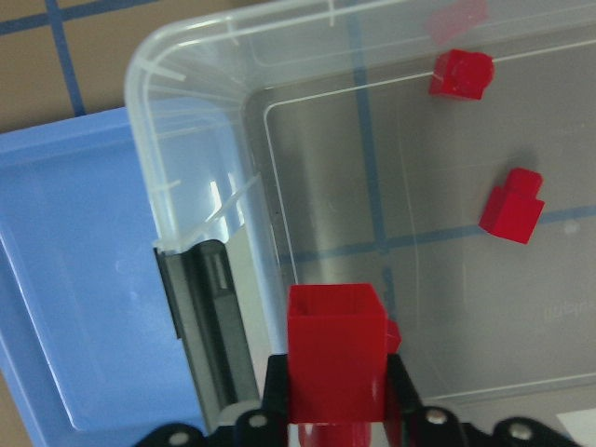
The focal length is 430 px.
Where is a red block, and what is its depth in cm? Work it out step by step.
Pixel: (335, 349)
Edge pixels: (288, 365), (386, 365)
Apparent size = 386 - 288 = 98 px
Real size: about 3.1 cm
Distance = focal length * real size / apparent size = 430 * 3.1 / 98 = 13.6 cm
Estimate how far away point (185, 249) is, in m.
0.212
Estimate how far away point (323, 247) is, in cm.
38.4
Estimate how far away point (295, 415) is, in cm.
14.0
